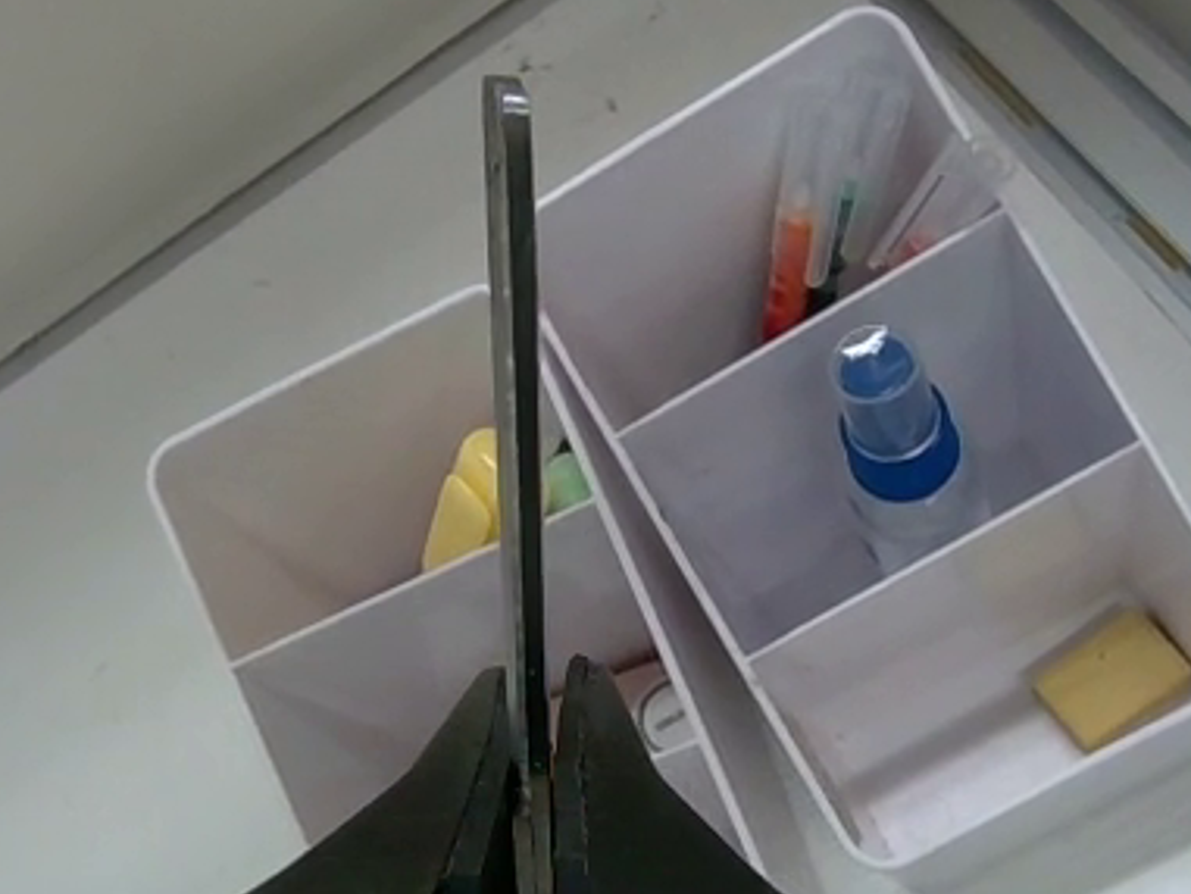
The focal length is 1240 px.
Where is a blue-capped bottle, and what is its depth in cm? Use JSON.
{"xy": [917, 495], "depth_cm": 25.2}
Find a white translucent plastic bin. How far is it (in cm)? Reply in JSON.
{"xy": [292, 495], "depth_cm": 30.0}
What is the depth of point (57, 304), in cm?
52.7
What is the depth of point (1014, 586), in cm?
28.4
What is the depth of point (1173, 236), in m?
0.38
